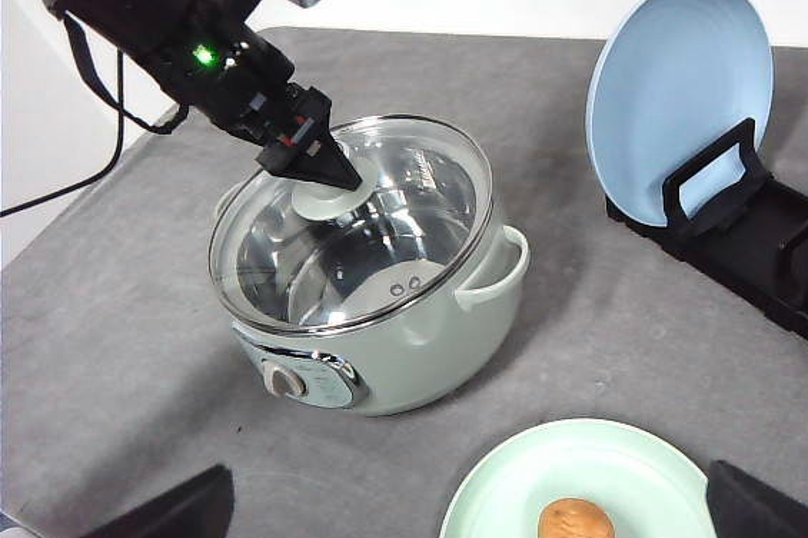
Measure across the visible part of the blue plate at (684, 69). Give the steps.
Actual span ≈ 19.0 cm
Edge pixels: (594, 166), (759, 21)
Span in pixels = √((759 − 594)² + (166 − 21)²) = 220 px
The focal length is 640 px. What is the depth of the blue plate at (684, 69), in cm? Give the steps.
Depth = focal length × actual span / span in pixels = 640 × 19.0 / 220 = 55.3 cm
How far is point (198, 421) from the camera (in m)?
0.609
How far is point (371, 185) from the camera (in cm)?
49.2
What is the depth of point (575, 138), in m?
0.723
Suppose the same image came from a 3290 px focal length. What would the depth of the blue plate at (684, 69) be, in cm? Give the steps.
Depth = focal length × actual span / span in pixels = 3290 × 19.0 / 220 = 284.1 cm
